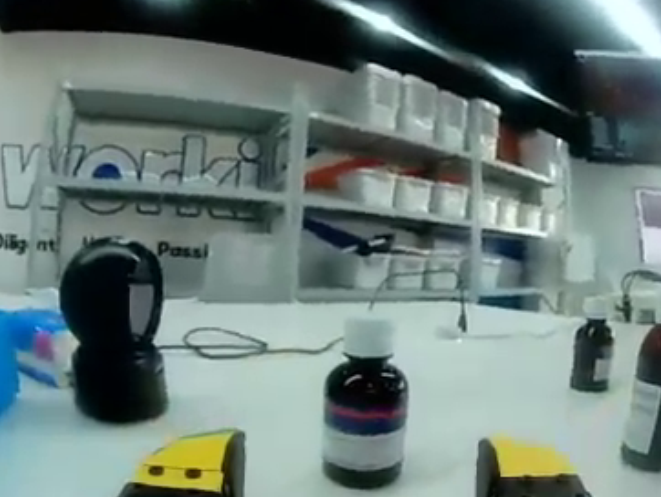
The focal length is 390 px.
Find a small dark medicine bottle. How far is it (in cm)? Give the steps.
Location: (364, 417)
Opposite edges: (323, 400), (407, 403)
Size in pixels = sqrt((407 - 323)^2 + (403 - 400)^2) = 84 px
Physical size ≈ 4.4 cm
Distance = focal length * physical size / size in pixels = 390 * 4.4 / 84 = 20.4 cm
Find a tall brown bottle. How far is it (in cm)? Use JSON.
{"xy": [660, 382], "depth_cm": 16.9}
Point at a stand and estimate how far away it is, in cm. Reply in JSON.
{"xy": [114, 333], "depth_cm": 23.7}
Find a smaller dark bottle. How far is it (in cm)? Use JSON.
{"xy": [590, 351], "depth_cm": 33.8}
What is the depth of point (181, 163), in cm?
237.8
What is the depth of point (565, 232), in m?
3.63
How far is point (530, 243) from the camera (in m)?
3.75
